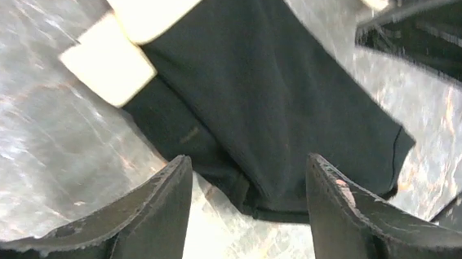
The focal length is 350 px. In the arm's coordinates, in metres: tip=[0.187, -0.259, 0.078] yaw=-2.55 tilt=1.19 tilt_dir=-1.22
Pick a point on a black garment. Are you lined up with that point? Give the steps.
Black garment: pixel (272, 98)
Going straight down, the gripper lands at: (188, 175)
Gap right in the image ≈ 0.052 m
Gap up in the image ≈ 0.052 m
Image right, in the arm's axes = (cos(yaw), sin(yaw)) = (cos(-2.55), sin(-2.55)) = (-0.830, -0.558)
Image up, in the arm's axes = (-sin(yaw), cos(yaw)) = (0.558, -0.830)
Move = gap right × image right + gap up × image up = 0.052 × (-0.830, -0.558) + 0.052 × (0.558, -0.830) = (-0.014, -0.072) m
Target = tip + move = (0.187, -0.259) + (-0.014, -0.072) = (0.173, -0.331) m
Distance to move = √((-0.014)² + (-0.072)²) = 0.073 m
Lined up (within 0.02 m)? 0.073 ≥ 0.02, so no
